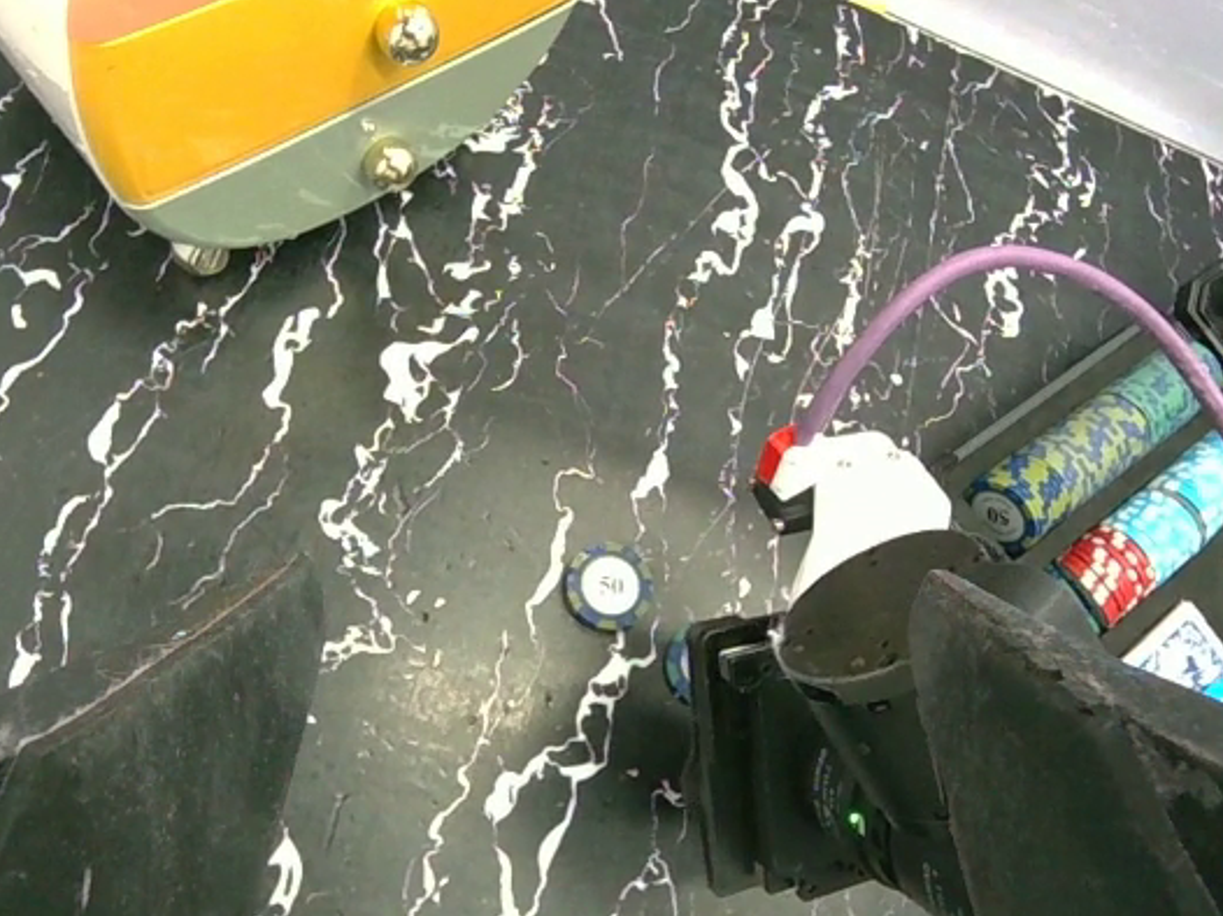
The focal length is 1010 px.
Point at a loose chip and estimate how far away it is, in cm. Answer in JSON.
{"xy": [605, 587], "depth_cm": 45.3}
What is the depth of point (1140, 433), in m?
0.493
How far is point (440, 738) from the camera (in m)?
0.418
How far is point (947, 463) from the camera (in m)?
0.474
